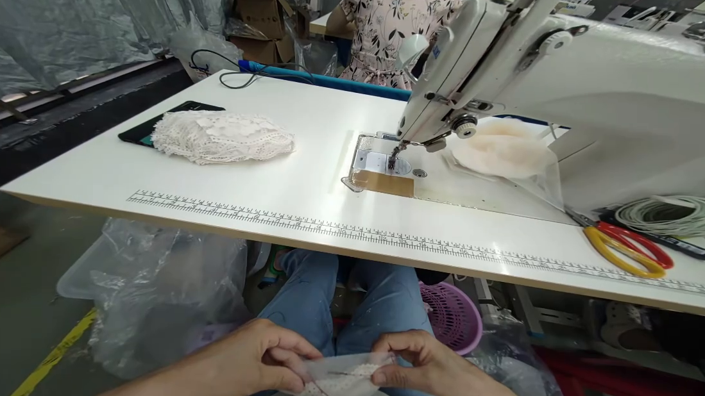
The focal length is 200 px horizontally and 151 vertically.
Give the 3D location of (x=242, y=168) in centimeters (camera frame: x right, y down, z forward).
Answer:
(-15.9, -5.6, 27.9)

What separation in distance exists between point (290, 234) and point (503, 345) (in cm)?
107.3

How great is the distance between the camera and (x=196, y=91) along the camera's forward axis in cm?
38.7

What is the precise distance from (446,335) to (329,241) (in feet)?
3.10

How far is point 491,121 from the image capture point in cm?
41.6

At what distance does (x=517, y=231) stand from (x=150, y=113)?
62.0 cm

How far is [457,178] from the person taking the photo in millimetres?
361

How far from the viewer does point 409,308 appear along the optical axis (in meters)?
0.37

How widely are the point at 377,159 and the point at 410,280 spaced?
33.1cm

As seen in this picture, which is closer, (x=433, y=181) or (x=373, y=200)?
(x=373, y=200)

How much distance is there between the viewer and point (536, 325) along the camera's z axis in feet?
3.08

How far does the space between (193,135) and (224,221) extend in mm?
156

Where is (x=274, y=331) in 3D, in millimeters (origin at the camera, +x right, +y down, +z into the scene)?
(-73, 168, 172)

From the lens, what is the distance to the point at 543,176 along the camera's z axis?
1.238 feet

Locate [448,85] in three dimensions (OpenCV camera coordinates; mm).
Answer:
(88, -140, 209)

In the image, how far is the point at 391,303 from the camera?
38.8cm

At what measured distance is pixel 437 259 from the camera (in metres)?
0.24

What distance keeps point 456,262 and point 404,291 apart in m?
0.21

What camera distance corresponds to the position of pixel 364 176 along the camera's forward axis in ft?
1.05

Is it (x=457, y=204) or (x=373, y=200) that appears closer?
(x=373, y=200)
